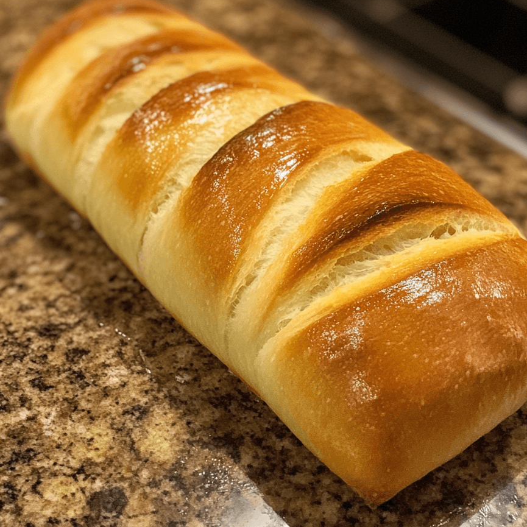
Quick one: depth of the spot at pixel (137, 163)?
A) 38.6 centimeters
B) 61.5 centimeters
A)
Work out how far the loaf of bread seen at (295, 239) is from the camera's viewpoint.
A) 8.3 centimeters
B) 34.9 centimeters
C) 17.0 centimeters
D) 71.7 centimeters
B)
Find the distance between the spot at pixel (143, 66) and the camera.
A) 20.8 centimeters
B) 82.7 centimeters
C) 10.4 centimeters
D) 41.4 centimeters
D)
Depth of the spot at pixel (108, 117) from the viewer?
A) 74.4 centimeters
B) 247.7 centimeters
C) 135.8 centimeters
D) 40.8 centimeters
D)
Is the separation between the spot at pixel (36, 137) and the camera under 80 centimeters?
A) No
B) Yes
B)
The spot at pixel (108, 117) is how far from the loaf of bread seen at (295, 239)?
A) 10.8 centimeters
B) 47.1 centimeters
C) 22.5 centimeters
A)
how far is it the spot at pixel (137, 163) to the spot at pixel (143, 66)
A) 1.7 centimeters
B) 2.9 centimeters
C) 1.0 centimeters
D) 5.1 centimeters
D)
